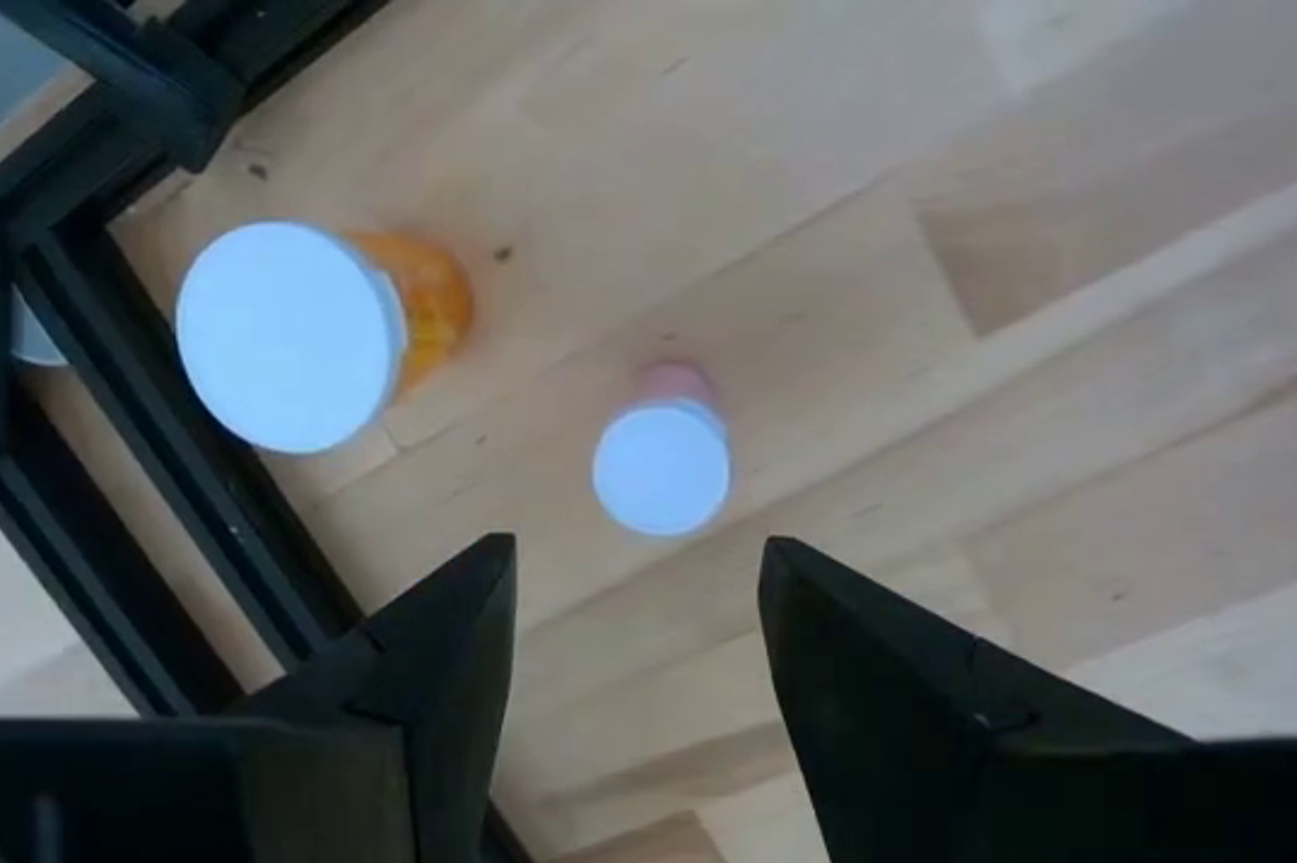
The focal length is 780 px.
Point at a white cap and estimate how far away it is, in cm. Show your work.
Location: (292, 336)
Edge pixels: (179, 301), (397, 374)
Size in the image = √((397 - 179)² + (374 - 301)²) = 230 px
True size ≈ 4.5 cm
Depth = focal length × true size / size in the image = 780 × 4.5 / 230 = 15.3 cm
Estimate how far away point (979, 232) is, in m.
0.187
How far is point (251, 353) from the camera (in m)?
0.152
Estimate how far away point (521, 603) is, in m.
0.234
